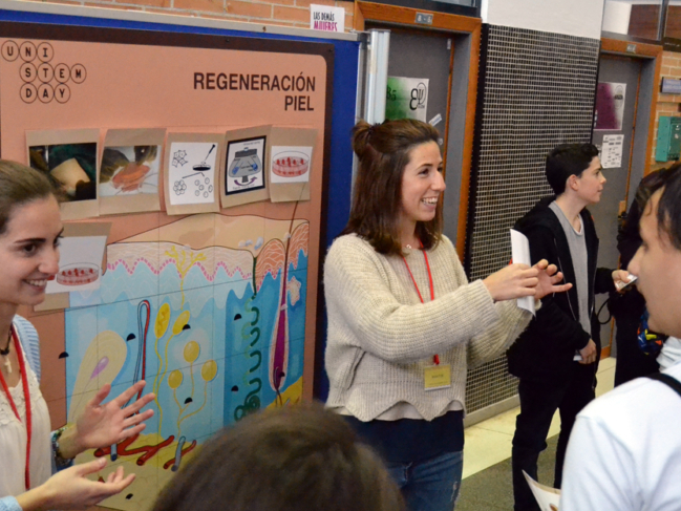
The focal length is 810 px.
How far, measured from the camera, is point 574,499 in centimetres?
124

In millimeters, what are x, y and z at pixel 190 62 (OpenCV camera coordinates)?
(-475, -611, 2562)

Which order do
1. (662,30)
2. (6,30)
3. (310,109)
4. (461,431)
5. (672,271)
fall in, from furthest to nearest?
(662,30), (310,109), (461,431), (6,30), (672,271)

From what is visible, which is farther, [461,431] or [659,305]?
[461,431]

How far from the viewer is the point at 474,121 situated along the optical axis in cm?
436

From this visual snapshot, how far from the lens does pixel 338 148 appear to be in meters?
3.11

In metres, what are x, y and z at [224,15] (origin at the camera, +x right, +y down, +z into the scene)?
(-0.41, -0.85, 2.85)

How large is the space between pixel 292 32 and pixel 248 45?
0.71 feet

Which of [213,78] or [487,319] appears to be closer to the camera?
[487,319]

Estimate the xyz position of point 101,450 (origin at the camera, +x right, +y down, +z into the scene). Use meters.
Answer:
(-0.75, 0.61, 2.55)

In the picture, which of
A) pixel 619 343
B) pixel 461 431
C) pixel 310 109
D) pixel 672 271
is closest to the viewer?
pixel 672 271

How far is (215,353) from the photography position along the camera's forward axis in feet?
9.21

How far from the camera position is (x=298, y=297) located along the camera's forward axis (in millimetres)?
3072

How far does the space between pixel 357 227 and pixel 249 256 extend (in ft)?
1.85

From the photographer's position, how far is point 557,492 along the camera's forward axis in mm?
1808

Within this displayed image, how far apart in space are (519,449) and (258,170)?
1763 mm

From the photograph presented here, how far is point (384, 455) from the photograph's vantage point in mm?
2314

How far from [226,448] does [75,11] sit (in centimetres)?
180

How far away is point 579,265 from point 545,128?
1580mm

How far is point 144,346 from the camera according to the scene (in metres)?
2.58

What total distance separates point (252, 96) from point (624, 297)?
1.80 m

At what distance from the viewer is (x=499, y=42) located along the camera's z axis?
435 centimetres

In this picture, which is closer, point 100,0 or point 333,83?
point 100,0
